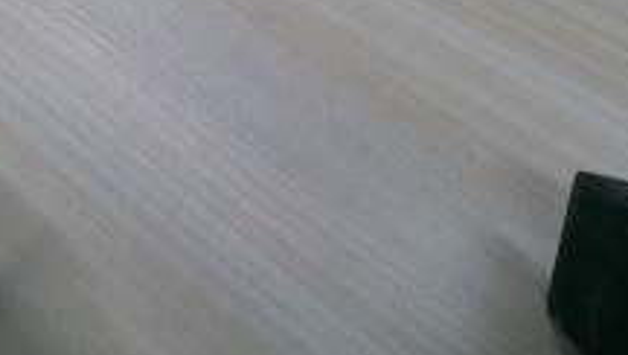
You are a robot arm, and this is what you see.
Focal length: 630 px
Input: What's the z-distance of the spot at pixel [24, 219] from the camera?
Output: approximately 3.8 in
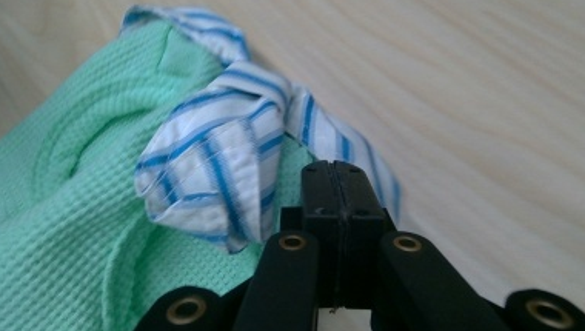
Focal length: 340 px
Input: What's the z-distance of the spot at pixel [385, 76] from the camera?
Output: approximately 6.2 in
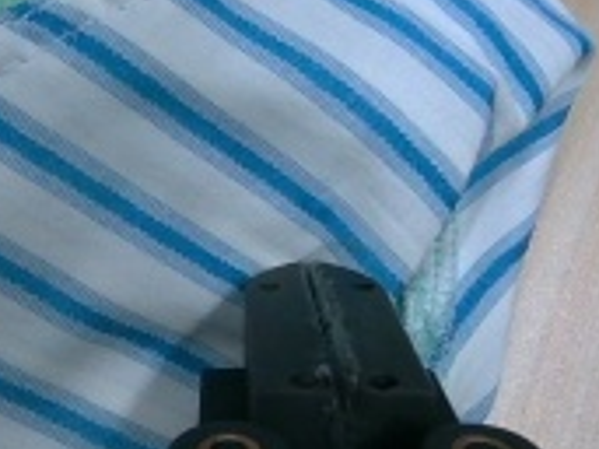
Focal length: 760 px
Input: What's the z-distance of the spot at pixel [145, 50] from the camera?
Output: approximately 4.1 in
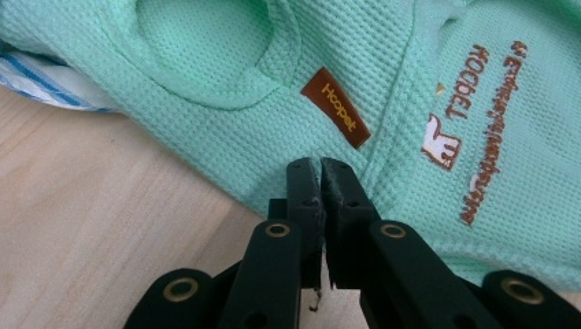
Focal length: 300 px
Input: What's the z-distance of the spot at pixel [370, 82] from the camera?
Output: approximately 3.9 in
